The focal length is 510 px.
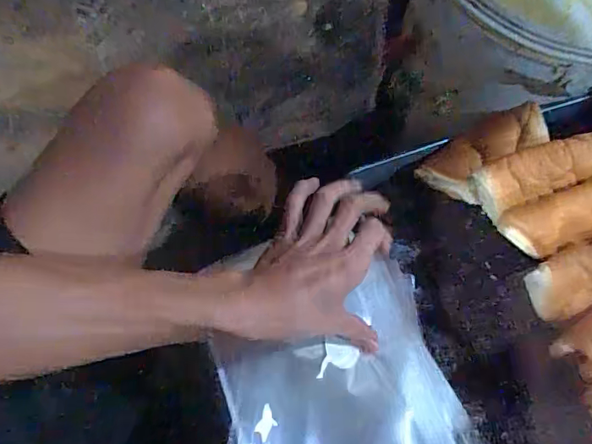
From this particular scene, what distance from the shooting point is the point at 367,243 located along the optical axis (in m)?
0.398

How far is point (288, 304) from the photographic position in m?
0.374

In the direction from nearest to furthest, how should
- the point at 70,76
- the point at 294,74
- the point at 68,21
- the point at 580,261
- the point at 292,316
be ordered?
the point at 292,316
the point at 580,261
the point at 68,21
the point at 70,76
the point at 294,74

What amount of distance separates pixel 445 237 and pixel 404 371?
17.4cm

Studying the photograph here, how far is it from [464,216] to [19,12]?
46.7 cm

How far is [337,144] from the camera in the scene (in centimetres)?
67.4

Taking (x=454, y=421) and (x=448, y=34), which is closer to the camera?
(x=454, y=421)

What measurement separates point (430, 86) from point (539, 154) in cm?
16.4

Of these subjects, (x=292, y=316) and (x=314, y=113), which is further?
(x=314, y=113)

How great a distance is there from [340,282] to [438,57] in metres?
0.327

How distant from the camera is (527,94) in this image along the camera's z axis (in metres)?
0.548

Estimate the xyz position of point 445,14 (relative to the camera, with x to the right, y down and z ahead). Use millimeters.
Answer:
(167, -230, 542)

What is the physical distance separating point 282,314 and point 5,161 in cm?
43.2

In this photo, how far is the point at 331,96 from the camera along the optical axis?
0.626 metres

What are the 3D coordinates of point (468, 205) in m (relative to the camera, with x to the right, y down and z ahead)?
(0.190, -0.019, 0.531)

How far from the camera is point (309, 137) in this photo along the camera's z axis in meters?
0.674

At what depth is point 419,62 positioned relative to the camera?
1.915ft

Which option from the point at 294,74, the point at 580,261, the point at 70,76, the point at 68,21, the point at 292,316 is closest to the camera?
the point at 292,316

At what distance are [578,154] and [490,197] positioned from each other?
0.314 feet

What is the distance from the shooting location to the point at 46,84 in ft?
1.763

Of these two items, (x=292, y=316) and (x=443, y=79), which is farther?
(x=443, y=79)

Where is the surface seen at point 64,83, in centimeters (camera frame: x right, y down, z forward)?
(-23.1, -14.2, 54.1)

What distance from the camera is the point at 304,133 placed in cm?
67.0
